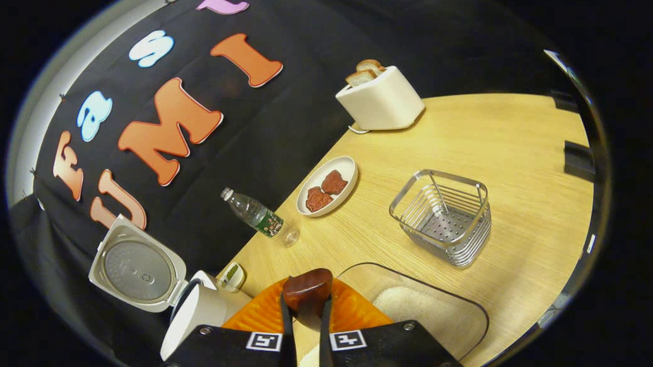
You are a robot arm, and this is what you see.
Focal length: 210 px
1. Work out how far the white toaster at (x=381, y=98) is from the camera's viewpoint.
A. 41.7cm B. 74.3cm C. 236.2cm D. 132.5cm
A.
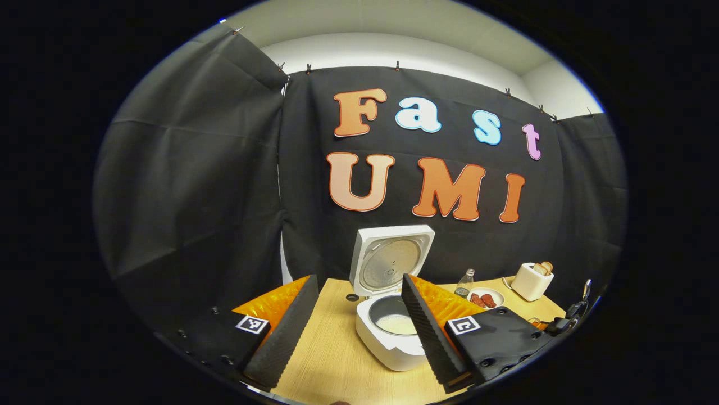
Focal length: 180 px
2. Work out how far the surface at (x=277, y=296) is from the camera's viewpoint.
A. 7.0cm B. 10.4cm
B.
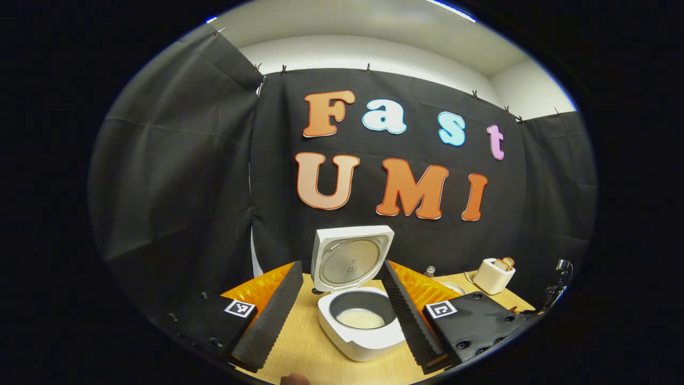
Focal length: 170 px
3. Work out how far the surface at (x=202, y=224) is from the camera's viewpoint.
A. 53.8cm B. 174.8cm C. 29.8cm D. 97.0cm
A.
